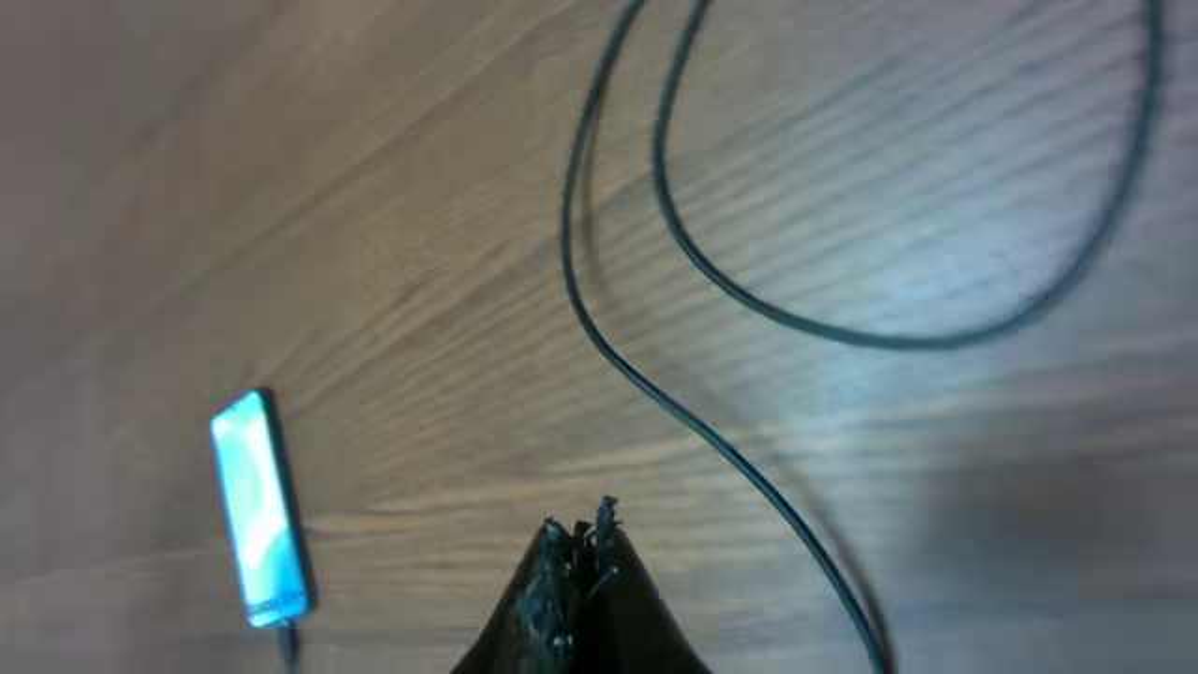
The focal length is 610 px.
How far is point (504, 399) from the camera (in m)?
0.320
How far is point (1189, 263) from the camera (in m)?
0.182
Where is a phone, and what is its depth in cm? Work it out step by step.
Position in the image: (248, 439)
Edges: (237, 399), (283, 622)
Apparent span = √((283 − 237)² + (622 − 399)²) = 228 px
Physical span ≈ 16.0 cm
Distance = focal length × physical span / apparent span = 610 × 16.0 / 228 = 42.8 cm
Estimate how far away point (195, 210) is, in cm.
50.7
